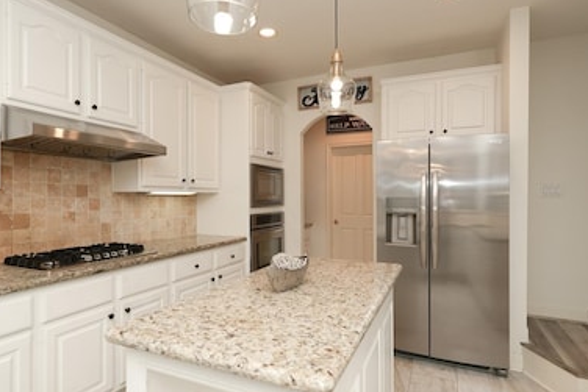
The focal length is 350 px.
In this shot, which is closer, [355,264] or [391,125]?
[355,264]

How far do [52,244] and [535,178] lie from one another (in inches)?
155

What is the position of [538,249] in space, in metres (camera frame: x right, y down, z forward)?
(2.21, 0.49, 3.22)

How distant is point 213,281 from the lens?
9.61ft

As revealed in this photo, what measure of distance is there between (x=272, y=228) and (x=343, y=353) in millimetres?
2887

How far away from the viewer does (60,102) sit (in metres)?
2.00

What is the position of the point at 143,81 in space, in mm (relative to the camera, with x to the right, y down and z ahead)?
(-1118, -838, 2562)

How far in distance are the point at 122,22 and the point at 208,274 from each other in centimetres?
210

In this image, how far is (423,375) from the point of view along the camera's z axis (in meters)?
2.57

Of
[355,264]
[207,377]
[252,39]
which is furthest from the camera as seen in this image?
[252,39]

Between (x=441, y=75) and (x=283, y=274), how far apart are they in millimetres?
2413

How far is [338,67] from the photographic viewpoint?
6.05ft

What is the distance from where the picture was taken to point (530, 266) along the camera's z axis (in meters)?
3.26

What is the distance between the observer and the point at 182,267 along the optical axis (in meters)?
2.60

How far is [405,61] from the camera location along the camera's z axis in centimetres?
350

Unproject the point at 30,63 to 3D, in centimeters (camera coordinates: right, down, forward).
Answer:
(-142, -71, 185)

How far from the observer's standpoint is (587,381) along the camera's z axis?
2.12 m

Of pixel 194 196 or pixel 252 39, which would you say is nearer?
pixel 252 39

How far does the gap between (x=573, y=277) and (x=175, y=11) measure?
12.9 ft

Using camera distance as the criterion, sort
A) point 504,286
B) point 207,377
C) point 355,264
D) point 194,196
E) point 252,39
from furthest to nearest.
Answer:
point 194,196 > point 252,39 > point 504,286 > point 355,264 > point 207,377

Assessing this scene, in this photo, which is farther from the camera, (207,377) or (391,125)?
(391,125)

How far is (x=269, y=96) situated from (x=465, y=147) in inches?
78.0

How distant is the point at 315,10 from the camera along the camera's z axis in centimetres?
256
